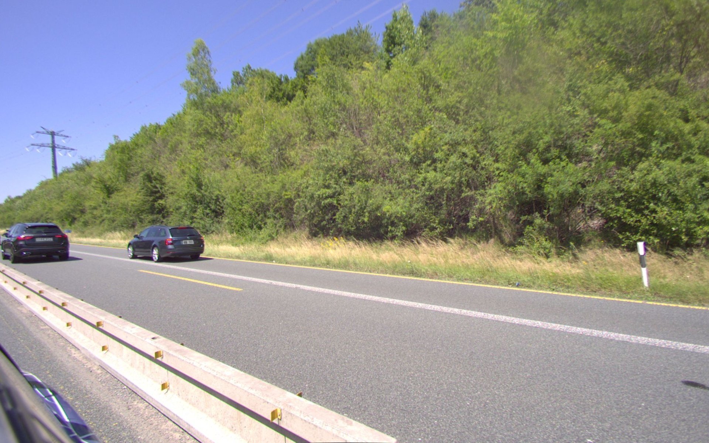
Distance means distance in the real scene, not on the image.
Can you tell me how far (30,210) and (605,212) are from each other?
304 feet

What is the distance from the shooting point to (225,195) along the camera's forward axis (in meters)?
25.0

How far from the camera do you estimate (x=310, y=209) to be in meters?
18.2

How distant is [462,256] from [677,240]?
5.10m

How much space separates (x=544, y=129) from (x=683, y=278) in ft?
17.7

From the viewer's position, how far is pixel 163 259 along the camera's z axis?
14038 mm

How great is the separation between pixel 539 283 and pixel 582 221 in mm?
4307

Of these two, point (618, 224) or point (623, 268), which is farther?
point (618, 224)

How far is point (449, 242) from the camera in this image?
43.7 feet

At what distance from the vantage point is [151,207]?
29.8 m

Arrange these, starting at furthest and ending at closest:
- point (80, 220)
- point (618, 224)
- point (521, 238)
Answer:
point (80, 220) > point (521, 238) > point (618, 224)

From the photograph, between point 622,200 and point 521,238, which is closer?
point 622,200

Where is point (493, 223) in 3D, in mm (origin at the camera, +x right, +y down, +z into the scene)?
(4947, 120, 12618)

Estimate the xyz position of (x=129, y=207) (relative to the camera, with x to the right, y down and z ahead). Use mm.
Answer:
(-20240, -1172, 33970)

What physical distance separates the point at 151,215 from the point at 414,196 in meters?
24.7

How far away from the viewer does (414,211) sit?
45.2ft

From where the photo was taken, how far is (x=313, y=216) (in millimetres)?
17426

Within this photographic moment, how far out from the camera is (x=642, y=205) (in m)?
9.37

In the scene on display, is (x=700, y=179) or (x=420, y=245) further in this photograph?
(x=420, y=245)

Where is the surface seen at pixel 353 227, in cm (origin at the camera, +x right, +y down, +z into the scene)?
(19, 30, 1635)

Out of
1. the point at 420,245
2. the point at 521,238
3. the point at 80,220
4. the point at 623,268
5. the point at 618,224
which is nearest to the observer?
the point at 623,268

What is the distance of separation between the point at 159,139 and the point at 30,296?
4350cm

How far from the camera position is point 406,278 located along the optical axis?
971 cm
